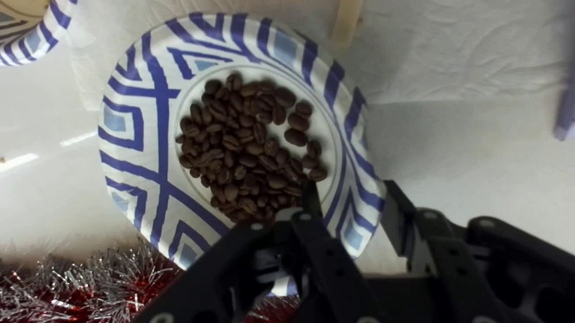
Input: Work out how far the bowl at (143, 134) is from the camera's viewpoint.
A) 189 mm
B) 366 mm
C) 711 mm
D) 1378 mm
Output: A
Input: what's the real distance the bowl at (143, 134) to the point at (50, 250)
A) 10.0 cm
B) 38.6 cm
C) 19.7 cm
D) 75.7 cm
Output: C
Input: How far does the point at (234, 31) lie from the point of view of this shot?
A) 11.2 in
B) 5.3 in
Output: B
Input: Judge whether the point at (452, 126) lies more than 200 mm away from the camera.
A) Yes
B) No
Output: B
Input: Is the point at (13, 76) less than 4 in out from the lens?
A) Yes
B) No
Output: B
